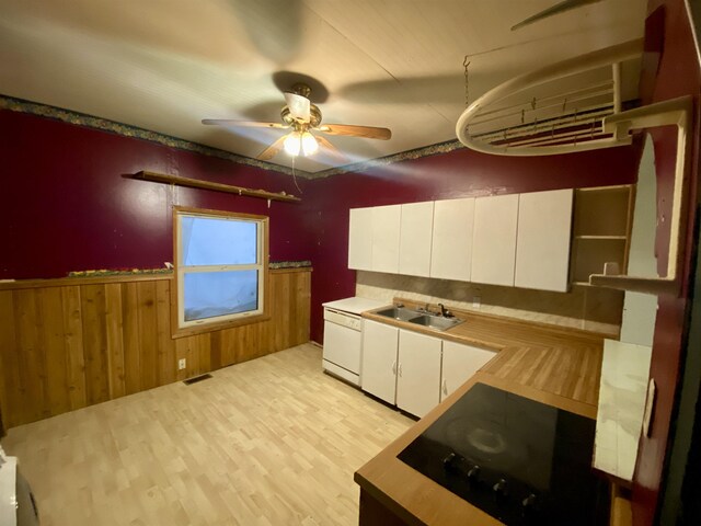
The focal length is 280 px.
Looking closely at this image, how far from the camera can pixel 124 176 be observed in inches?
98.5

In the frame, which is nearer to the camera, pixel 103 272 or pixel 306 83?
pixel 306 83

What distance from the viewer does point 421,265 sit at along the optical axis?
2.60 metres

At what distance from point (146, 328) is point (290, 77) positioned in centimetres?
258

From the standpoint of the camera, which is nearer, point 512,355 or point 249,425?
point 512,355

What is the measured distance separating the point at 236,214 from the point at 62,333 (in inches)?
72.1

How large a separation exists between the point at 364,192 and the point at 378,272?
1.02 meters

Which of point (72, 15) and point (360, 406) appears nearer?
point (72, 15)

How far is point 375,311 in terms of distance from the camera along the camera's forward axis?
2812mm

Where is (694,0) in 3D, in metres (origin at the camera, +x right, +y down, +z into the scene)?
(0.35, -0.26, 0.28)

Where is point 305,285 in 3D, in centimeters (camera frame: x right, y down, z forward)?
(-67, 33, 407)

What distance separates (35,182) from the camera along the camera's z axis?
2129 millimetres

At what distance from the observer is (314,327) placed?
161 inches

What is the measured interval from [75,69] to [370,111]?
1.87 meters

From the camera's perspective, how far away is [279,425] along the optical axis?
2.26 m

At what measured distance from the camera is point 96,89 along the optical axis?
6.22 feet

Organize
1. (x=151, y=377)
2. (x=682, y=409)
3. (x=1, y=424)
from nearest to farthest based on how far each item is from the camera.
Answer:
(x=682, y=409) < (x=1, y=424) < (x=151, y=377)

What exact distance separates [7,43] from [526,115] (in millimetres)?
3163

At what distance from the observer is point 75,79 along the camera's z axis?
1.78m

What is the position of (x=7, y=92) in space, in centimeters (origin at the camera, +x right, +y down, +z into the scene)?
(-242, -120, 194)

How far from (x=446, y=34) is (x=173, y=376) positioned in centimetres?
358

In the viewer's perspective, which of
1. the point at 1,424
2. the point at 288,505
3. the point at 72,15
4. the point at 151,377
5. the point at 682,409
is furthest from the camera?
the point at 151,377

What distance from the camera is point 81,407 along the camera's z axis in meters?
2.37
